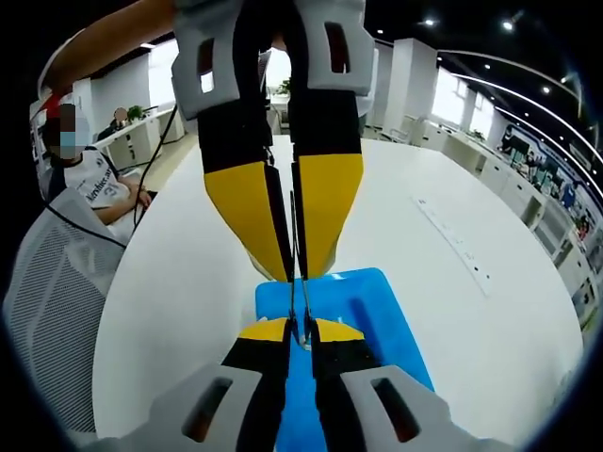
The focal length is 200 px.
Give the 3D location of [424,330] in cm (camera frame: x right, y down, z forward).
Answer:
(14.3, 11.9, 18.2)

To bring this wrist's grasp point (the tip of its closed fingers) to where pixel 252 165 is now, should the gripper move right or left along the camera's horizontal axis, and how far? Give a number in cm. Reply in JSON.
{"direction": "left", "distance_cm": 2.0}

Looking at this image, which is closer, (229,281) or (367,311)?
(367,311)

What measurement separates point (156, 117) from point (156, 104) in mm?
1327

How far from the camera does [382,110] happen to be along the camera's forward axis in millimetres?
3633

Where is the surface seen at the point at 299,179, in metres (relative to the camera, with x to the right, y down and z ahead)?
(-0.001, -0.016, 0.061)

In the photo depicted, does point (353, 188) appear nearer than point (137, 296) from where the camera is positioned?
Yes

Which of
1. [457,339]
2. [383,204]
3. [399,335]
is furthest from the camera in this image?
[383,204]

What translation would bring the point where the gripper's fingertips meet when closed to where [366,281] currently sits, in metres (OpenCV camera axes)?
(0.059, -0.011, 0.062)

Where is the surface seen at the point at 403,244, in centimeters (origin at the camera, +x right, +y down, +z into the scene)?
(16.1, 2.2, 29.1)

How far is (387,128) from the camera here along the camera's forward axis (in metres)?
3.482

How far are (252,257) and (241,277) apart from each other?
0.583 feet

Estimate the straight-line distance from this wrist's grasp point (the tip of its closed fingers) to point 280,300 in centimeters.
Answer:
5.7

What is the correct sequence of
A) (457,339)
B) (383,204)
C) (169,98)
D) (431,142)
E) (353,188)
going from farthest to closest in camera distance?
1. (169,98)
2. (431,142)
3. (383,204)
4. (457,339)
5. (353,188)

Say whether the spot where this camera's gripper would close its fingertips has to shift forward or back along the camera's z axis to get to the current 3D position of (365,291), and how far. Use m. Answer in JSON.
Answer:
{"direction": "forward", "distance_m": 0.072}

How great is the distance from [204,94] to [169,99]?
5040 mm

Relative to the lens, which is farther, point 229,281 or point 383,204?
point 383,204

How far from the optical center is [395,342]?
146 mm

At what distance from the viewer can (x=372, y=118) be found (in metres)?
3.859

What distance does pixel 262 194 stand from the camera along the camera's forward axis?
0.061 m

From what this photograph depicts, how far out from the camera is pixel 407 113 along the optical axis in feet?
10.172

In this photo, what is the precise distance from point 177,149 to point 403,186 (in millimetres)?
3804

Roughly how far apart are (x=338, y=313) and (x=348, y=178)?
0.177 metres

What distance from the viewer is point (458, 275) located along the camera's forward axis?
0.796ft

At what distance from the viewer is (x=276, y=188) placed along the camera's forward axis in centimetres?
6.7

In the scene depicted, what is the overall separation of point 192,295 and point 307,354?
14.8 cm

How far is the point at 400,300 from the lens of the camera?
8.48 inches
